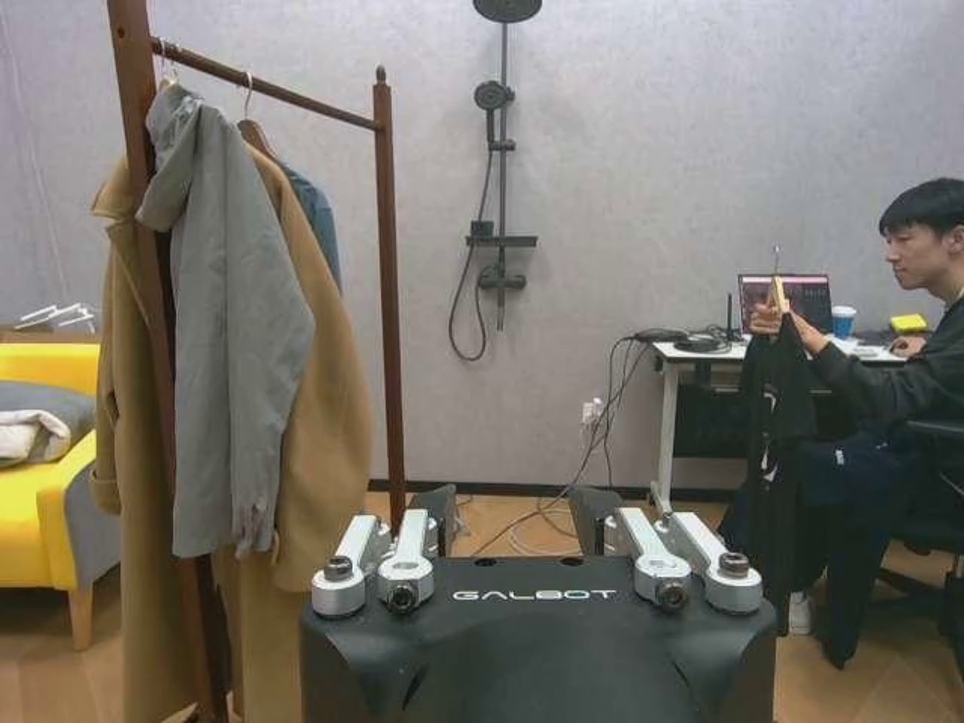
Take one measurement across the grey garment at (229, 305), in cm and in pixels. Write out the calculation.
Physical span ≈ 61.2 cm
Opposite edges: (208, 105), (256, 550)
Span in the image = sqrt((256 - 208)^2 + (550 - 105)^2) = 448 px
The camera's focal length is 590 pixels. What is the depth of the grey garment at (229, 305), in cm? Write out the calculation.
Depth = focal length * physical span / span in the image = 590 * 61.2 / 448 = 80.6 cm
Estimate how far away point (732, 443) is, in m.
2.29
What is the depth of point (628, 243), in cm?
236.7
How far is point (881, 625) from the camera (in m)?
1.72
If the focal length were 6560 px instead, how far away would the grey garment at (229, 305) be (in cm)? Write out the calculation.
Depth = focal length * physical span / span in the image = 6560 * 61.2 / 448 = 896.1 cm
